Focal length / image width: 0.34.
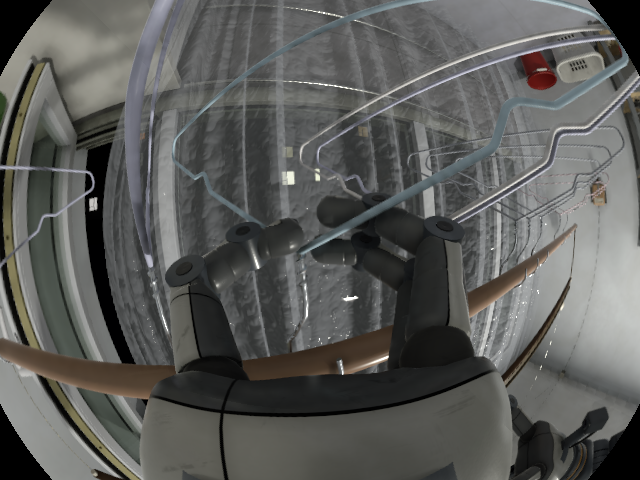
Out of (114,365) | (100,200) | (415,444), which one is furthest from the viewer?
(100,200)

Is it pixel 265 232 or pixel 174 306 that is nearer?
pixel 174 306

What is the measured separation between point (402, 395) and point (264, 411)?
0.072 ft

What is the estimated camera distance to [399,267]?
3.65 inches

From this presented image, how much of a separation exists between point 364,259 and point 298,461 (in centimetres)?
9.3

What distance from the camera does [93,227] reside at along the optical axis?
14425 millimetres

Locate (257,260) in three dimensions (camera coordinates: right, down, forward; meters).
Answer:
(-0.030, 0.010, 0.102)

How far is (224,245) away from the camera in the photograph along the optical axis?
0.298 ft

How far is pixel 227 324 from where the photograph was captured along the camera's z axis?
0.066 m

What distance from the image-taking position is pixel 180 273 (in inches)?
2.94

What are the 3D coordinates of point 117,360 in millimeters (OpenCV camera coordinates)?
(-826, 492, 505)

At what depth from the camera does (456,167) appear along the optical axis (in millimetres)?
64

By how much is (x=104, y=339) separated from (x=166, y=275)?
933 millimetres

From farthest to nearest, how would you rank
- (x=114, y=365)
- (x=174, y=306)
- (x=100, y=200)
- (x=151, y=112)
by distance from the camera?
(x=100, y=200)
(x=151, y=112)
(x=114, y=365)
(x=174, y=306)

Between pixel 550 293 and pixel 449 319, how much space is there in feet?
7.069

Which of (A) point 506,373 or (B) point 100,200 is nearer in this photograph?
(A) point 506,373

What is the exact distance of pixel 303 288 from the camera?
0.392ft

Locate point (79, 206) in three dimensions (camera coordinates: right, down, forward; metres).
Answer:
(-0.867, -0.121, 0.423)

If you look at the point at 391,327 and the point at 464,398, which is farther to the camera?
the point at 391,327

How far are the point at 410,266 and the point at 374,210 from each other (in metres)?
0.030

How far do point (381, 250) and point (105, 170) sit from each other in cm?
2854.9

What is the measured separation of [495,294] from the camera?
186 millimetres

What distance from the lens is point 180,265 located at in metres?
0.079
